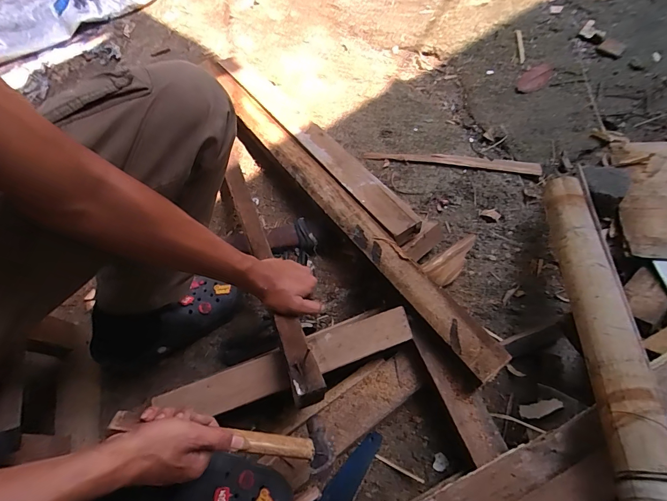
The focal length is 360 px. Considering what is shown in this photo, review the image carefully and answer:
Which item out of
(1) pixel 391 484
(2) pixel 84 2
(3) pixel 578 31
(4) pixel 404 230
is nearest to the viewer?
(1) pixel 391 484

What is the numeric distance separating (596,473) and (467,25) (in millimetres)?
1123

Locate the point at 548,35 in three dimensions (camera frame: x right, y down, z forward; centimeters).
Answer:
(60.7, -60.6, 101.0)

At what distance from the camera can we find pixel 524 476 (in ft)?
1.506

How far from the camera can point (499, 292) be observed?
671mm

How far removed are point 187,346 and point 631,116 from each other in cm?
111.8

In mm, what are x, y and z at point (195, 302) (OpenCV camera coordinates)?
(-250, 93, 647)

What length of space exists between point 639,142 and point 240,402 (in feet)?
3.206

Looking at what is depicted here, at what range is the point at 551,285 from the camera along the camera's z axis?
26.29 inches

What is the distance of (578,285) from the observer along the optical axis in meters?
0.511

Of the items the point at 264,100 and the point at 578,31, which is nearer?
the point at 264,100

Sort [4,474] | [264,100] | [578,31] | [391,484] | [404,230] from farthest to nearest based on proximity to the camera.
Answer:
1. [578,31]
2. [264,100]
3. [404,230]
4. [391,484]
5. [4,474]

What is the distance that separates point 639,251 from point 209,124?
744 millimetres

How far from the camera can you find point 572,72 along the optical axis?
93.4 cm

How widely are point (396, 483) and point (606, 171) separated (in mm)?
689

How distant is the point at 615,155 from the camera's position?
2.603 ft

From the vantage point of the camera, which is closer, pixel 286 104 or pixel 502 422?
pixel 502 422

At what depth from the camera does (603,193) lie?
0.680 meters

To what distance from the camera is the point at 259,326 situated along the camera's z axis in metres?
0.669

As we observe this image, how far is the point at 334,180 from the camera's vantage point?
710 millimetres

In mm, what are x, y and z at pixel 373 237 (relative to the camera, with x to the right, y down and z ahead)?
(70, -23, 631)

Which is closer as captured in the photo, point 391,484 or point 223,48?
point 391,484

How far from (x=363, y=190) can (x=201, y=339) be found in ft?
1.359
